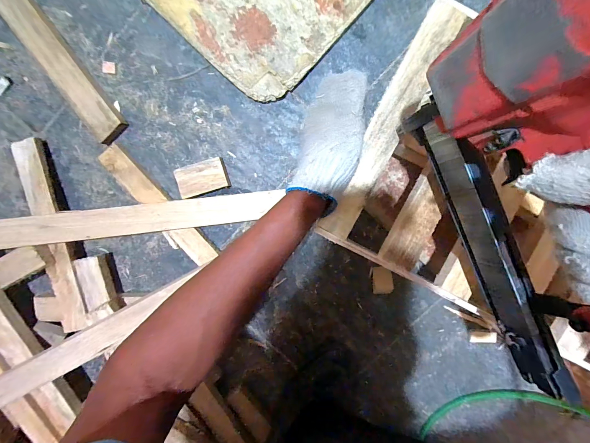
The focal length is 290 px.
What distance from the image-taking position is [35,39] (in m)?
0.380

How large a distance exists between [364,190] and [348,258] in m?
0.147

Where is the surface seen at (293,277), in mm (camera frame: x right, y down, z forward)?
(-2, 86, 444)

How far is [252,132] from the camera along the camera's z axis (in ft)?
1.354

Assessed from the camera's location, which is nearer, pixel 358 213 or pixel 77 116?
pixel 358 213

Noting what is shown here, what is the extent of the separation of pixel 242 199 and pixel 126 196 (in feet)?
0.580

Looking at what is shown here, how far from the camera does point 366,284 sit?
17.37 inches

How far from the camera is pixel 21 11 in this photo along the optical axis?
1.240 feet

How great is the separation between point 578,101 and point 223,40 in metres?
0.374

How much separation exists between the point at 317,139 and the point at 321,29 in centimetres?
19.1

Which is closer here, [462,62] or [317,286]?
[462,62]

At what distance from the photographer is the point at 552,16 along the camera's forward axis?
0.124 metres

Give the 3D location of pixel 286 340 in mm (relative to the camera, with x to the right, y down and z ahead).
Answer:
(-13, 189, 460)

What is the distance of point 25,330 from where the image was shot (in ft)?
1.413

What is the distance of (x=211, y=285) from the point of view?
0.264m

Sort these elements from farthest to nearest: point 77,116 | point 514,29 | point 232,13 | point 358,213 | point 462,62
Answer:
point 77,116, point 232,13, point 358,213, point 462,62, point 514,29

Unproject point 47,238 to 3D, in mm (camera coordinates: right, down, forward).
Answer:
(-328, 22, 380)

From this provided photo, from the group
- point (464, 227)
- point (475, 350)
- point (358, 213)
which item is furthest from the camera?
point (475, 350)

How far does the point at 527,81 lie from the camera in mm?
145

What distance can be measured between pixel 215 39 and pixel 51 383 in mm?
532

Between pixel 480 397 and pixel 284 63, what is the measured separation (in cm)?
59.2

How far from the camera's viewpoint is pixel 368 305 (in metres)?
0.445

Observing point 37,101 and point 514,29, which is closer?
point 514,29
